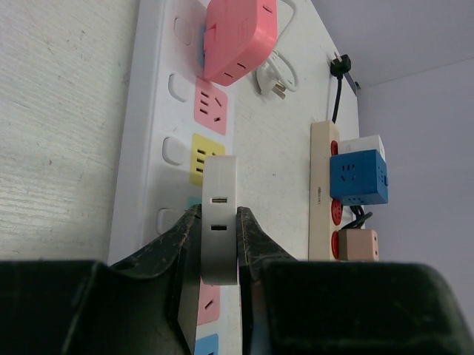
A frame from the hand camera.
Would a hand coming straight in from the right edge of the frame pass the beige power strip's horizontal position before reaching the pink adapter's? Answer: yes
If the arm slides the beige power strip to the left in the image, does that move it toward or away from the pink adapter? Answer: toward
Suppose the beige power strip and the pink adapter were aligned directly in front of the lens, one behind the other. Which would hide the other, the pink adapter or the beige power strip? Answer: the pink adapter
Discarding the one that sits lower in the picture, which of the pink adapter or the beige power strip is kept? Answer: the pink adapter
